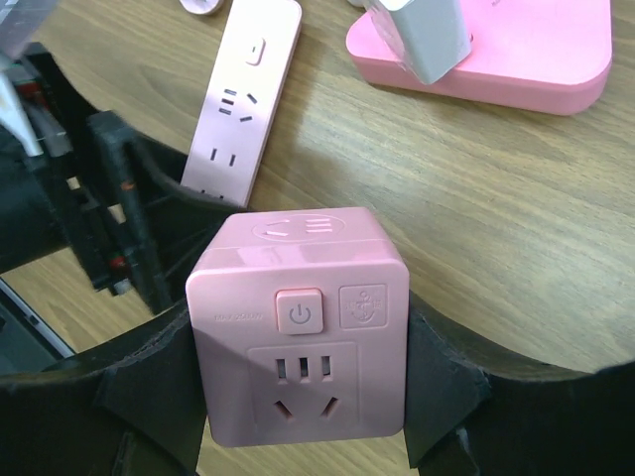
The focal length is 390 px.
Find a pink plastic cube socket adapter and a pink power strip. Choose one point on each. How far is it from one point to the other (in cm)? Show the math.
Pink plastic cube socket adapter: pixel (299, 293), depth ≈ 10.3 cm
Pink power strip: pixel (259, 40), depth ≈ 25.3 cm
Gap across the image ≈ 14.8 cm
Depth gap = 25.3 - 10.3 = 15.0 cm
Distance = √(gap across the image² + depth gap²) = √(14.8² + 15.0²) = 21.1 cm
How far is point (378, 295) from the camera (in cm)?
10.5
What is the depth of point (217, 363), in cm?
10.8
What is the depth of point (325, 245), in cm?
11.7
